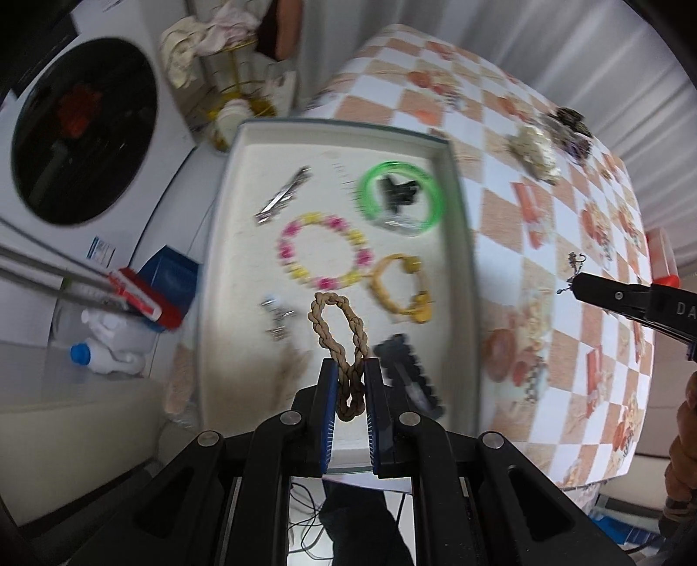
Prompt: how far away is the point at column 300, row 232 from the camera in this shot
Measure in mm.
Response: Approx. 220 millimeters.

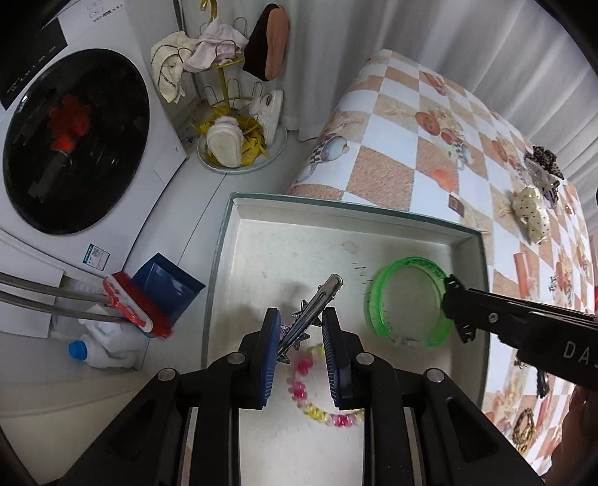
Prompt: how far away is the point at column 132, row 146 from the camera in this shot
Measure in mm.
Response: Approx. 511 millimeters.

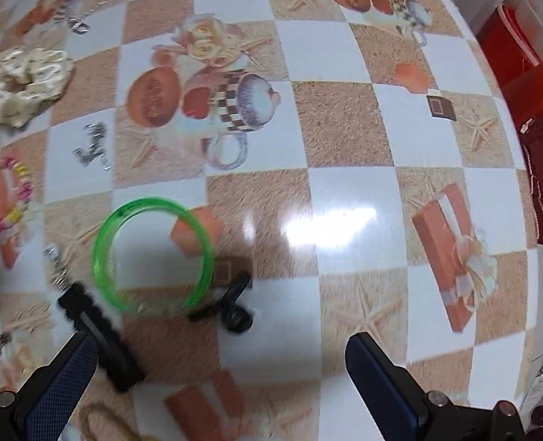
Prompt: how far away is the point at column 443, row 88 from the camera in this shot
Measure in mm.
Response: Approx. 201 millimeters.

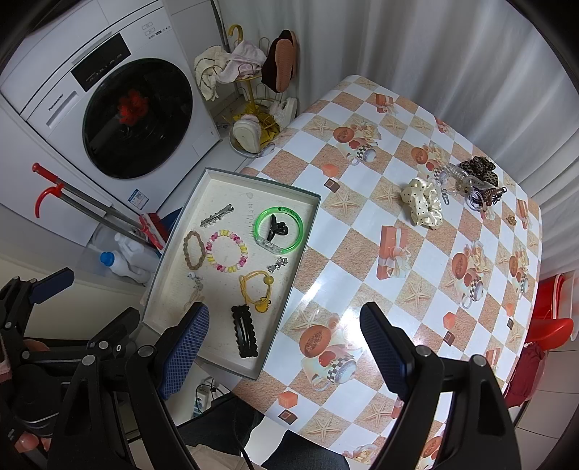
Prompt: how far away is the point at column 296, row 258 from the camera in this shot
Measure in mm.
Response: Approx. 345 millimeters.

